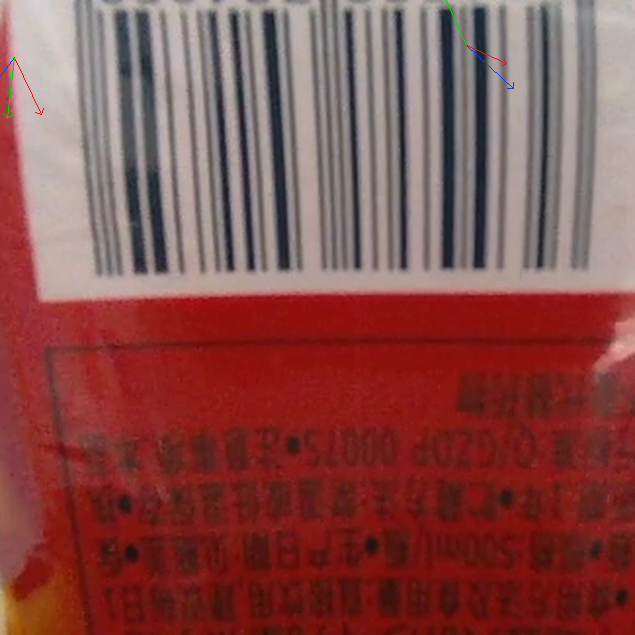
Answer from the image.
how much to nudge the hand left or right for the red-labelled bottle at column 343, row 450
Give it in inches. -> 0.1 to the left
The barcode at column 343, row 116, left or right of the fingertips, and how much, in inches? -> 0.1 to the left
